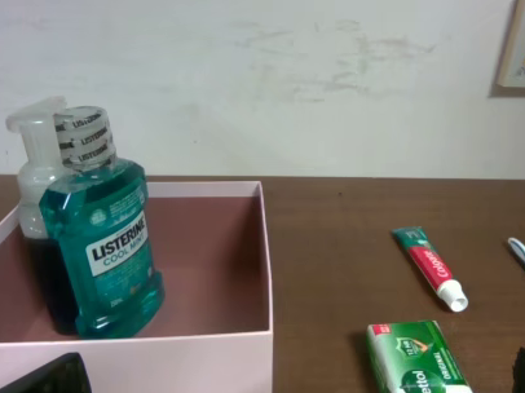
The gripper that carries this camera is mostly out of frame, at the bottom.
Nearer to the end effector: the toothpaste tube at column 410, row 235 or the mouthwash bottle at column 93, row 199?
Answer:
mouthwash bottle
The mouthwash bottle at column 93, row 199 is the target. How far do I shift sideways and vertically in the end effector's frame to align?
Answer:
left: 12.4 cm, then down: 2.5 cm
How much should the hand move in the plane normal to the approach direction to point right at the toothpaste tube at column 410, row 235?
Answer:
right: 13.1 cm, then down: 13.5 cm
